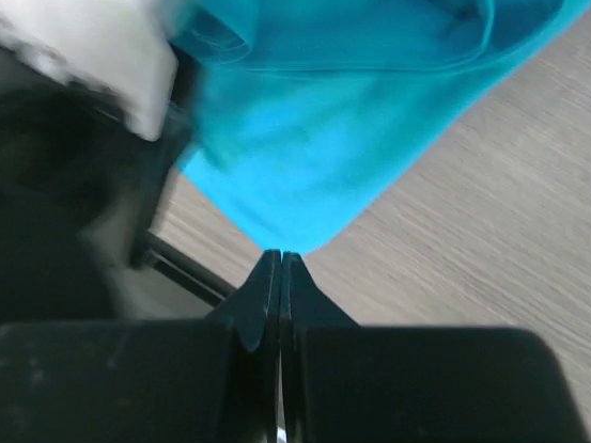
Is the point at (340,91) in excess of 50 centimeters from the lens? Nope.
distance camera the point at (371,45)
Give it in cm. The camera sees the point at (371,45) at a depth of 17.3 centimeters.
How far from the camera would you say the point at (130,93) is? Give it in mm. Along the camera's viewing axis, the point at (130,93) is 119 millimeters out.
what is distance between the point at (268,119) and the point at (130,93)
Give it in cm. The Euclidean distance from the point at (268,119) to the point at (130,93) measures 11.7 centimeters.
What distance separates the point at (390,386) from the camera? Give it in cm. The estimated depth of the point at (390,386) from the camera is 3.3 centimeters.
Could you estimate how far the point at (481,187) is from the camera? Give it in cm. The distance between the lens and the point at (481,187) is 22.4 centimeters.
